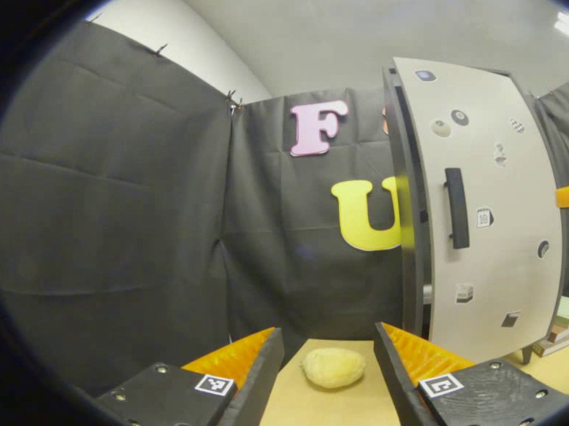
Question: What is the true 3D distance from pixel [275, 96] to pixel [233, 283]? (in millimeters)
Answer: Roughly 2667 millimeters.

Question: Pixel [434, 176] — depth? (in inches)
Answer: Roughly 14.1 inches from the viewpoint.

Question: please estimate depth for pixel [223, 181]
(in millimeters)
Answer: 1140 millimeters from the camera.

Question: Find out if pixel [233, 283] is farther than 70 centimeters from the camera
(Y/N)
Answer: Y.

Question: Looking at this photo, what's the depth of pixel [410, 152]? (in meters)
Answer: About 0.435 meters from the camera.

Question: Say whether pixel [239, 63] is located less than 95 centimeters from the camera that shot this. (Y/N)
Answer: N.

